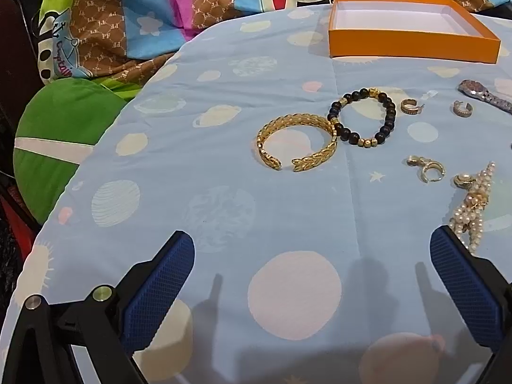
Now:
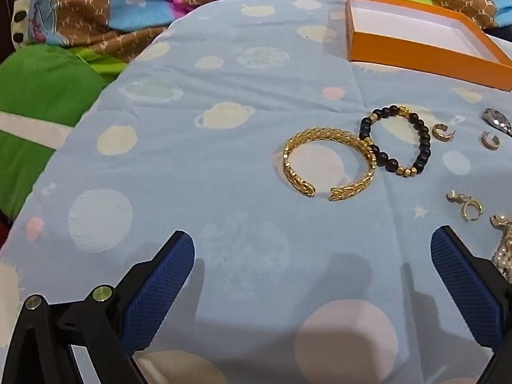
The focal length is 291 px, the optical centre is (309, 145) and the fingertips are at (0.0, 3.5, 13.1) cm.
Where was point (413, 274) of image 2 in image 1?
[364, 229]
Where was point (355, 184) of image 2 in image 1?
[314, 155]
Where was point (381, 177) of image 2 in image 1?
[344, 150]
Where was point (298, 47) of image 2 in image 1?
[286, 53]
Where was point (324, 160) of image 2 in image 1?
[296, 141]
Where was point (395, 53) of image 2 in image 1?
[374, 43]
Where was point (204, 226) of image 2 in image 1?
[192, 197]
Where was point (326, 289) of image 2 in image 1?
[282, 242]
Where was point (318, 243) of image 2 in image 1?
[280, 205]
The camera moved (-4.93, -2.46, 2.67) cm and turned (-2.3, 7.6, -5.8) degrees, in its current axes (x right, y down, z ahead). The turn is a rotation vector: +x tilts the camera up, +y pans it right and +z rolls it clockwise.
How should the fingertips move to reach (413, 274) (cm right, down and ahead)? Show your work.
Same point in image 1: (364, 229)
Lens distortion: too large to triangulate
Depth ~ 13.5 cm
Right of the camera ~ 5.4 cm
Down from the camera ~ 6.8 cm
From the fingertips = (right, down, depth) - fingertips = (5.4, 6.8, 13.5) - (0.0, 3.5, 13.1) = (5.4, 3.3, 0.4) cm
Between the fingers? no
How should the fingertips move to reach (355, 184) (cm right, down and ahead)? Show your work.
Same point in image 1: (314, 155)
Lens distortion: small
With the camera's turn undone = (314, 155) rotated by (2.3, -7.6, 5.8) degrees = (275, 142)
Shift in x = 275 - 355 = -80 px
Pixels from centre = 275 - 309 = -34 px
Depth = (focal length * move right - pixels from centre * move ahead) / shift = (291 * (-4.93) - (-34) * 2.67) / (-80) = (-1434.63 - (-90.78)) / (-80) = -1343.85 / (-80) = 16.8 cm
Right of the camera = (x - centre x) * depth / focal length = (355 - 309) * 16.8 / 291 = 2.7 cm
Down from the camera = (y - centre y) * depth / focal length = (184 - 145) * 16.8 / 291 = 2.3 cm
From the fingertips = (right, down, depth) - fingertips = (2.7, 2.3, 16.8) - (0.0, 3.5, 13.1) = (2.7, -1.2, 3.7) cm
Between the fingers? no
